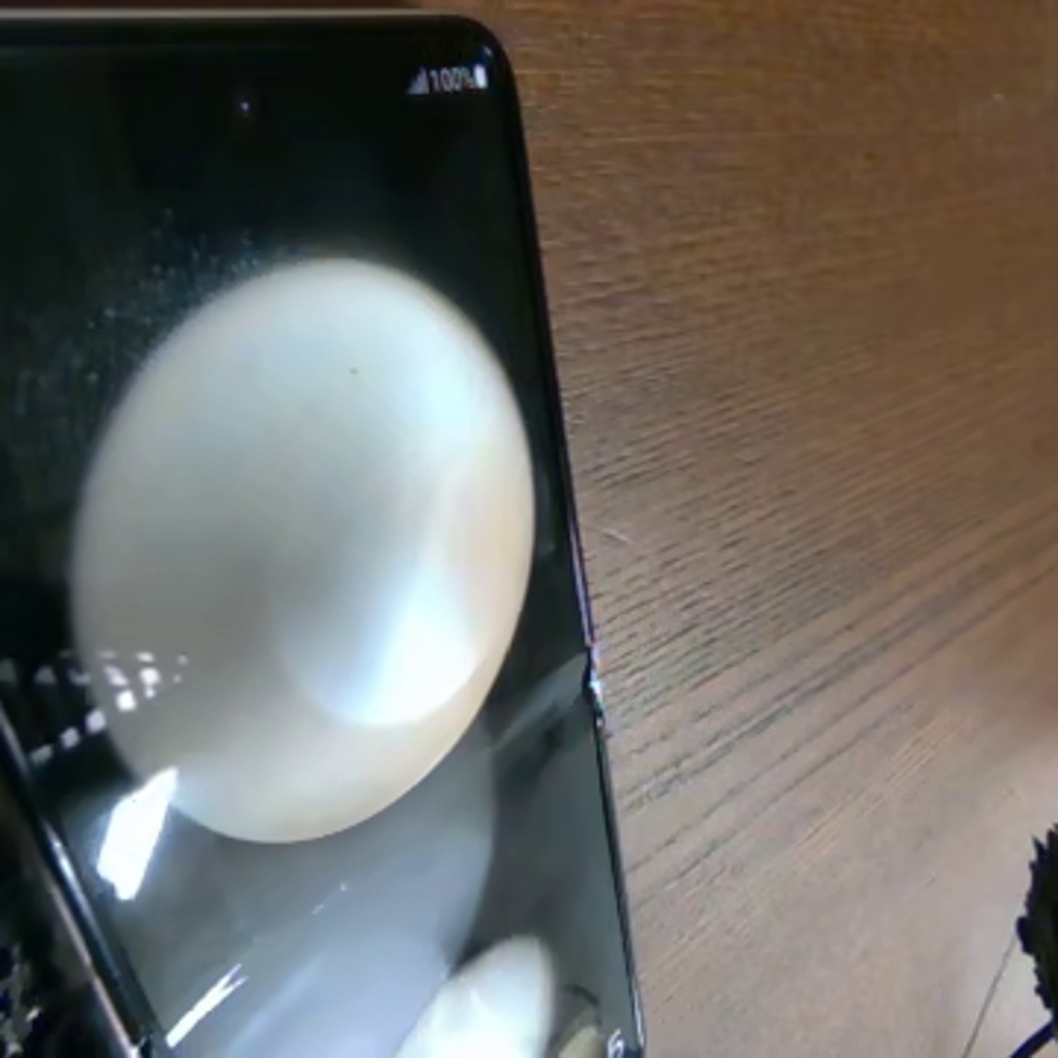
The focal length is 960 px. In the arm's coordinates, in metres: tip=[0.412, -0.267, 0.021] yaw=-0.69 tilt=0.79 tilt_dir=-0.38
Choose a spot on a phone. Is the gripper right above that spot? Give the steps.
Phone: at (251, 530)
Spot straight below the gripper: (449, 778)
Offset right in the image ~ -0.023 m
Offset up in the image ~ 0.034 m
Image right, in the arm's axes = (cos(yaw), sin(yaw)) = (cos(-0.69), sin(-0.69)) = (0.771, -0.637)
Image up, in the arm's axes = (-sin(yaw), cos(yaw)) = (0.637, 0.771)
Move = offset right * image right + offset up * image up = -0.023 * (0.771, -0.637) + 0.034 * (0.637, 0.771) = (0.004, 0.041) m
Target = tip + move = (0.412, -0.267) + (0.004, 0.041) = (0.416, -0.226) m
Distance to move = sqrt(0.004**2 + 0.041**2) = 0.041 m
Lined up (within 0.02 m)? 0.041 >= 0.02, so no
